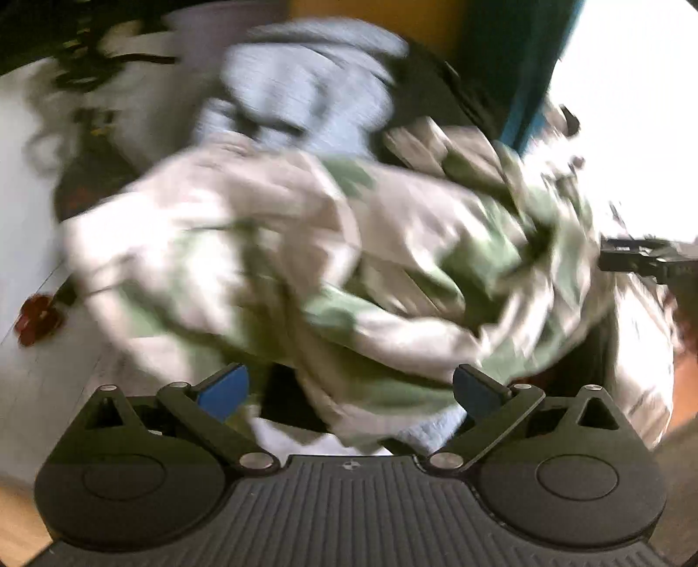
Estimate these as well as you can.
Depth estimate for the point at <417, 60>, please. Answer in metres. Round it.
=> 0.30
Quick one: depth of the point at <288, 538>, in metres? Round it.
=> 0.04
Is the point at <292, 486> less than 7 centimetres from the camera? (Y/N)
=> Y
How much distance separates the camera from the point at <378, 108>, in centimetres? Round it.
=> 28
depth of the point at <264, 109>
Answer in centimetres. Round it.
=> 27
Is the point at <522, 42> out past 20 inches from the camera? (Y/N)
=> N
